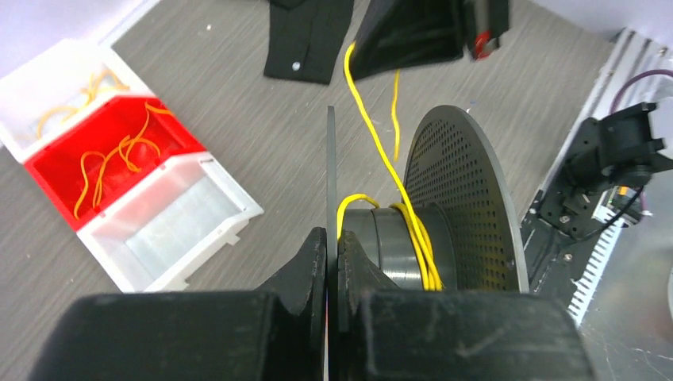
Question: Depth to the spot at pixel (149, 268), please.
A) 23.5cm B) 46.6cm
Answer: B

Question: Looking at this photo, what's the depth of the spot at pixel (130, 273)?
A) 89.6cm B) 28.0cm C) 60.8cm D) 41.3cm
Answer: D

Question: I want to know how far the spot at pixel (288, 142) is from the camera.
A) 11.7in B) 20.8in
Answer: B

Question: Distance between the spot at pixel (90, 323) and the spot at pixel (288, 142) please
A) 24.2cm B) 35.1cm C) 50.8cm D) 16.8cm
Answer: C

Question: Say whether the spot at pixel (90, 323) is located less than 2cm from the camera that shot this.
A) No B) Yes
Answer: A

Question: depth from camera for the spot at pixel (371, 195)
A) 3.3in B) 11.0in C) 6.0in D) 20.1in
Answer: D

